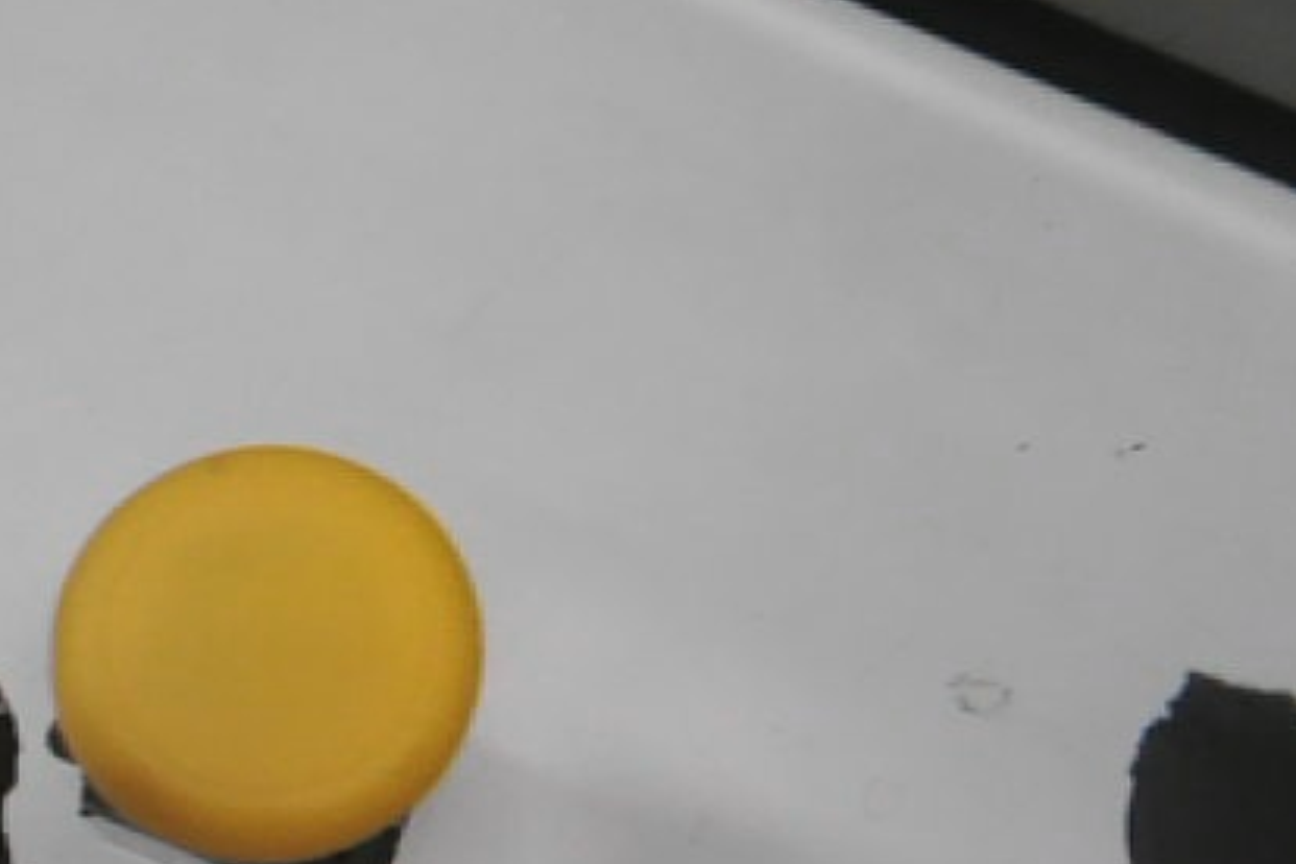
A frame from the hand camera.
<question>The yellow button: how wide (inches)?</question>
<answer>I'd estimate 1.5 inches.</answer>
<question>How far off is the yellow button from whoever took this picture (inches)?</question>
<answer>Depth: 5.4 inches.</answer>
